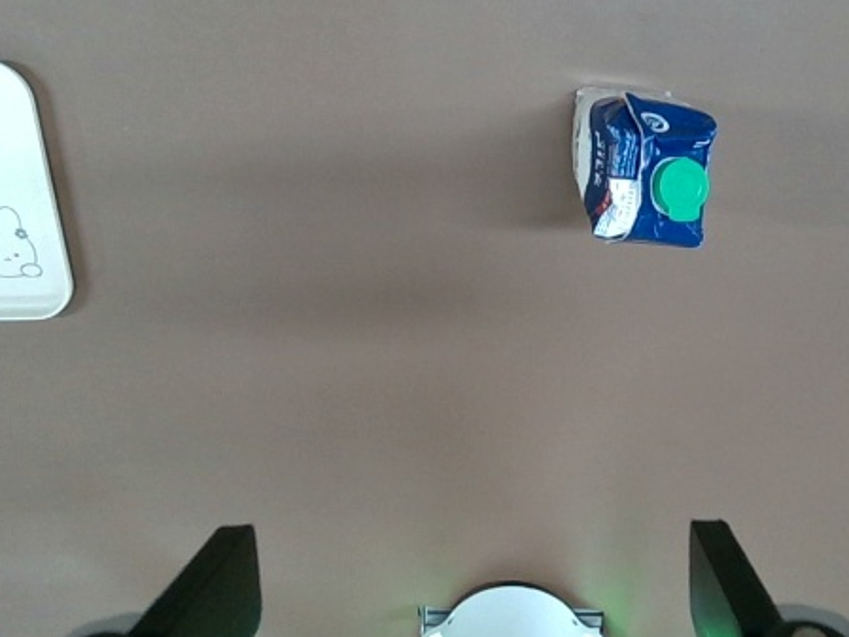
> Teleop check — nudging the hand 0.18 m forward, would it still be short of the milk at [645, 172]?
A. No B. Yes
B
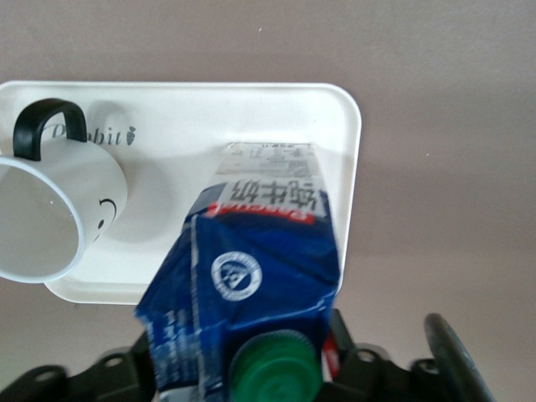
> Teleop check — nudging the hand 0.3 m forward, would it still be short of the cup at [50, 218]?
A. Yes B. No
B
